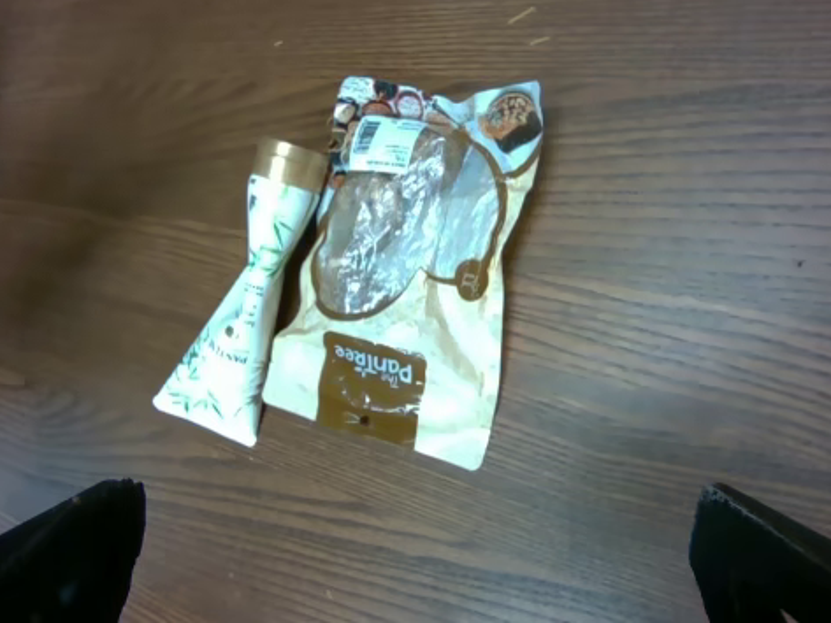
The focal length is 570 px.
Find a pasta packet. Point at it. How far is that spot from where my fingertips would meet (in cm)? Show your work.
Where the fingertips would meet: pixel (411, 513), depth ≈ 9.5 cm
Pasta packet: pixel (385, 358), depth ≈ 35.0 cm
Forward = object depth − fingertip depth = 35.0 − 9.5 = 25.5 cm
Right of the fingertips ≈ -1.6 cm
Down from the fingertips ≈ -0.1 cm
Distance = √(forward² + right² + down²) = √(25.5² + (-1.6)² + (-0.1)²) = 25.6 cm
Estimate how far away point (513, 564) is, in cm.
32.7
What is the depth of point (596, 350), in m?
0.322
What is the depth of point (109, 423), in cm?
47.2
